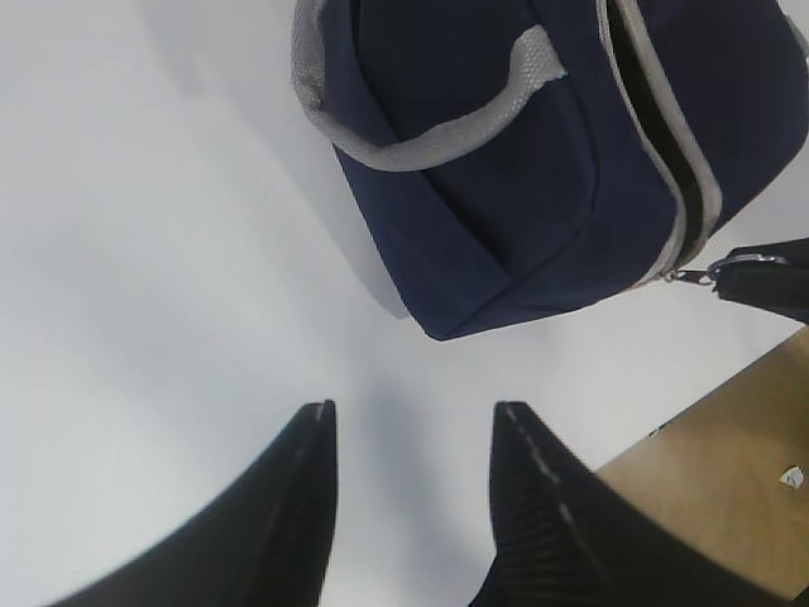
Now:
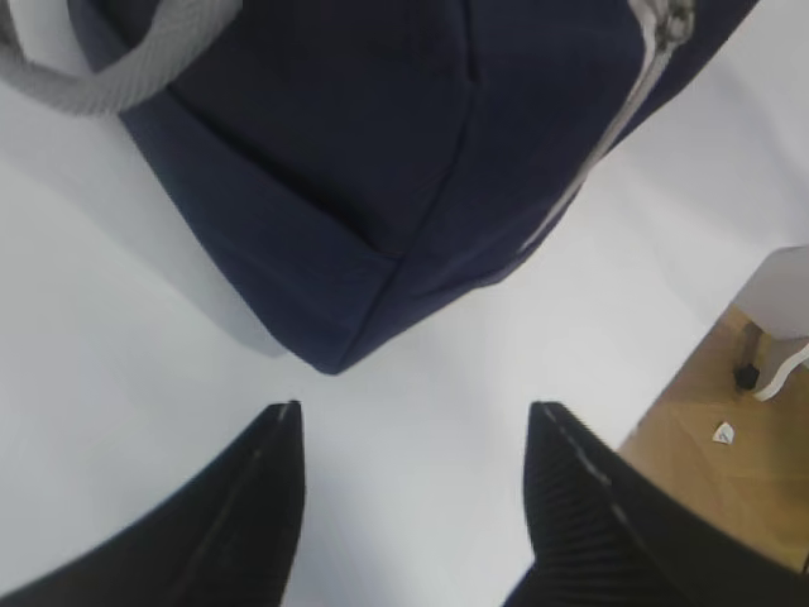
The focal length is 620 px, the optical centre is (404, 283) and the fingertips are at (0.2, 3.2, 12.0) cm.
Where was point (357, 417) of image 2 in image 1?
[445, 372]
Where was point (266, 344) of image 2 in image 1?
[395, 307]
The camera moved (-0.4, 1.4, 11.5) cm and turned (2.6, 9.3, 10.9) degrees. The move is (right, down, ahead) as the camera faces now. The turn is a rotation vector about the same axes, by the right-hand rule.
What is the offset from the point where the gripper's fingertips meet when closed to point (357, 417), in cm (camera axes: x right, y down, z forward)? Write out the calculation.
Match in image 1: (445, 372)
Lens distortion: small
With the camera's turn undone = (445, 372) rotated by (-2.6, -9.3, -10.9) degrees = (364, 401)
Disparity in y = 401 − 417 = -16 px
Pixels from centre = 401 − 283 = 118 px
Depth = (focal length × move down − pixels from centre × move ahead) ÷ disparity = (620 × 1.4 − 118 × 11.5) ÷ (-16) = (868 − 1357) ÷ (-16) = -489 ÷ (-16) = 30.6 cm
Right of the camera = (x − centre x) × depth ÷ focal length = (357 − 404) × 30.6 ÷ 620 = -2.3 cm
Down from the camera = (y − centre y) × depth ÷ focal length = (417 − 283) × 30.6 ÷ 620 = 6.6 cm
From the fingertips = (right, down, depth) − fingertips = (-2.3, 6.6, 30.6) − (0.2, 3.2, 12.0) = (-2.5, 3.4, 18.6) cm
Would the fingertips close on that exact spot? no
